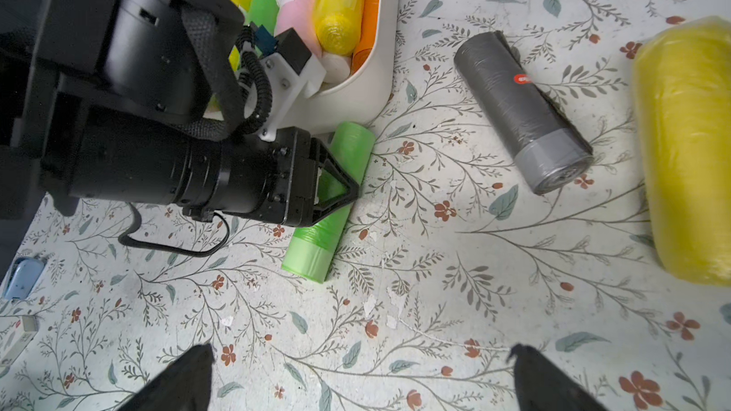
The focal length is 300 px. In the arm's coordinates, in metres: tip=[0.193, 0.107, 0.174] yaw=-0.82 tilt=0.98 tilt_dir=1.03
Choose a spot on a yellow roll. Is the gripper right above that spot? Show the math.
Yellow roll: at (700, 149)
Going straight down, the gripper lands at: (447, 359)
Error right in the picture ≈ 0.173 m
Error up in the picture ≈ 0.111 m
Picture right, in the arm's axes = (cos(yaw), sin(yaw)) = (cos(-0.82), sin(-0.82)) = (0.682, -0.731)
Picture up, in the arm's axes = (-sin(yaw), cos(yaw)) = (0.731, 0.682)
Move = error right × picture right + error up × picture up = 0.173 × (0.682, -0.731) + 0.111 × (0.731, 0.682) = (0.199, -0.051) m
Goal = tip + move = (0.193, 0.107) + (0.199, -0.051) = (0.392, 0.056) m
Length of the move = √(0.199² + (-0.051)²) = 0.205 m
Lined up (within 0.02 m)? 0.205 ≥ 0.02, so no
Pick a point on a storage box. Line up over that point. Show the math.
Storage box: at (367, 88)
Going straight down, the gripper lands at: (447, 359)
Error right in the picture ≈ -0.044 m
Error up in the picture ≈ 0.214 m
Picture right, in the arm's axes = (cos(yaw), sin(yaw)) = (cos(-0.82), sin(-0.82)) = (0.682, -0.731)
Picture up, in the arm's axes = (-sin(yaw), cos(yaw)) = (0.731, 0.682)
Move = error right × picture right + error up × picture up = -0.044 × (0.682, -0.731) + 0.214 × (0.731, 0.682) = (0.126, 0.178) m
Goal = tip + move = (0.193, 0.107) + (0.126, 0.178) = (0.319, 0.285) m
Length of the move = √(0.126² + 0.178²) = 0.218 m
Lined up before the move (within 0.02 m)? 0.218 ≥ 0.02, so no
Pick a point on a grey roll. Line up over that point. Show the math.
Grey roll: at (523, 111)
Going straight down, the gripper lands at: (447, 359)
Error right in the picture ≈ 0.083 m
Error up in the picture ≈ 0.166 m
Picture right, in the arm's axes = (cos(yaw), sin(yaw)) = (cos(-0.82), sin(-0.82)) = (0.682, -0.731)
Picture up, in the arm's axes = (-sin(yaw), cos(yaw)) = (0.731, 0.682)
Move = error right × picture right + error up × picture up = 0.083 × (0.682, -0.731) + 0.166 × (0.731, 0.682) = (0.178, 0.053) m
Goal = tip + move = (0.193, 0.107) + (0.178, 0.053) = (0.371, 0.160) m
Length of the move = √(0.178² + 0.053²) = 0.186 m
Lined up before the move (within 0.02 m)? 0.186 ≥ 0.02, so no
